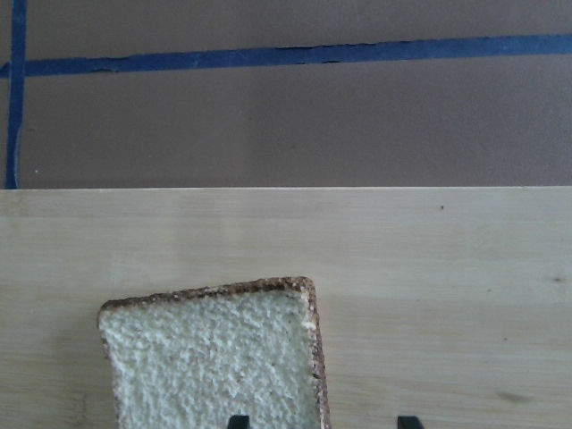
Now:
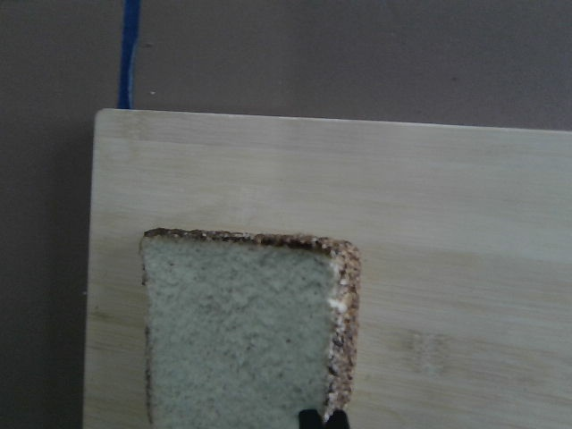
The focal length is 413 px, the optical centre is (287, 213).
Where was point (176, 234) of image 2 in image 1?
moved
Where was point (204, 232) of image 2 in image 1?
moved
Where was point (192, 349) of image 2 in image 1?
moved
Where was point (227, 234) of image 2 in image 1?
moved
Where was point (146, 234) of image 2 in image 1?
moved
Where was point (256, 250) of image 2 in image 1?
moved
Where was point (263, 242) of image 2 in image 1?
moved
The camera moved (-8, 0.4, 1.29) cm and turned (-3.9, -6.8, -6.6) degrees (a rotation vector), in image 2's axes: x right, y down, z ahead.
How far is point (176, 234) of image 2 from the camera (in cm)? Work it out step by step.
Same point in image 1: it moved, so can't triangulate
Depth ≈ 15.4 cm
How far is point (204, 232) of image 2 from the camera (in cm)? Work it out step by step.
Same point in image 1: it moved, so can't triangulate
Depth ≈ 15.2 cm
